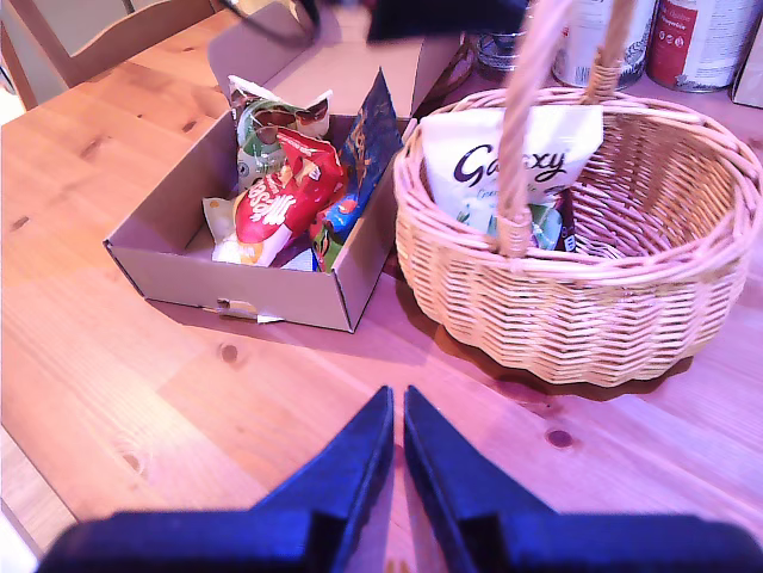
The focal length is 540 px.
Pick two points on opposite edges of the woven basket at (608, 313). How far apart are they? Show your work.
Physical size ≈ 22.2 cm
Edge pixels: (467, 98), (714, 333)
Size in pixels = √((714 − 467)² + (333 − 98)²) = 341 px
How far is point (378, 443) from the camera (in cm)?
9.9
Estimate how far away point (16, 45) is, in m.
0.803
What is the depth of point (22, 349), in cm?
45.6
